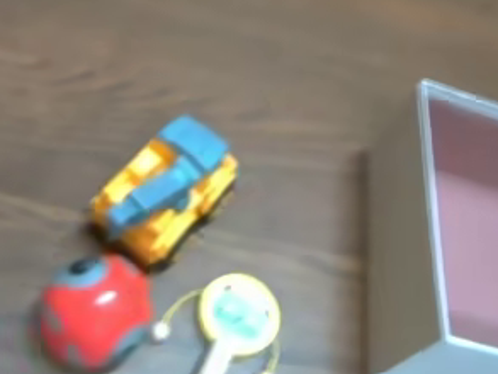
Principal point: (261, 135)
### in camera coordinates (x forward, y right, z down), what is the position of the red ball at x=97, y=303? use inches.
(10.6, -3.2, 3.2)

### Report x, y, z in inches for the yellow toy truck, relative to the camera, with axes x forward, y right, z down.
(11.0, -2.1, 1.3)

